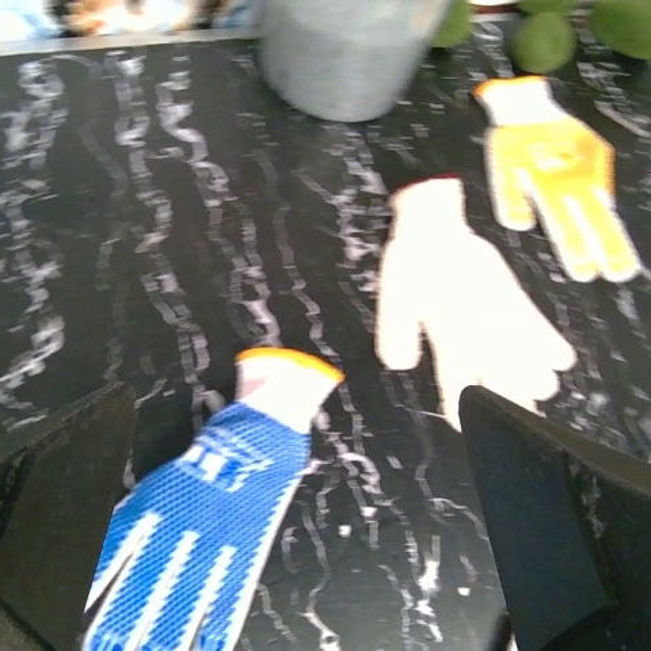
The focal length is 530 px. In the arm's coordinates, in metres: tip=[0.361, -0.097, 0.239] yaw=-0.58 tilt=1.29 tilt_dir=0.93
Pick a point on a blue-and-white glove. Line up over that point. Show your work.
Blue-and-white glove: at (190, 536)
Where the gripper would land: (229, 489)
Error right in the picture: about -0.021 m
Error up in the picture: about -0.028 m
Picture right, in the arm's axes = (cos(yaw), sin(yaw)) = (cos(-0.58), sin(-0.58)) = (0.836, -0.548)
Picture up, in the arm's axes = (-sin(yaw), cos(yaw)) = (0.548, 0.836)
Move = error right * picture right + error up * picture up = -0.021 * (0.836, -0.548) + (-0.028) * (0.548, 0.836) = (-0.033, -0.012) m
Target = tip + move = (0.361, -0.097) + (-0.033, -0.012) = (0.328, -0.109) m
Length of the move = sqrt((-0.033)^2 + (-0.012)^2) = 0.035 m
Lined up to begin with (within 0.02 m)? 0.035 >= 0.02, so no
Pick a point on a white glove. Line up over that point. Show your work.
White glove: at (446, 285)
Where the gripper would land: (229, 489)
Error right in the picture: about 0.167 m
Error up in the picture: about 0.167 m
Picture right, in the arm's axes = (cos(yaw), sin(yaw)) = (cos(-0.58), sin(-0.58)) = (0.836, -0.548)
Picture up, in the arm's axes = (-sin(yaw), cos(yaw)) = (0.548, 0.836)
Move = error right * picture right + error up * picture up = 0.167 * (0.836, -0.548) + 0.167 * (0.548, 0.836) = (0.231, 0.048) m
Target = tip + move = (0.361, -0.097) + (0.231, 0.048) = (0.592, -0.049) m
Length of the move = sqrt(0.231^2 + 0.048^2) = 0.236 m
Lined up to begin with (within 0.02 m)? 0.236 >= 0.02, so no
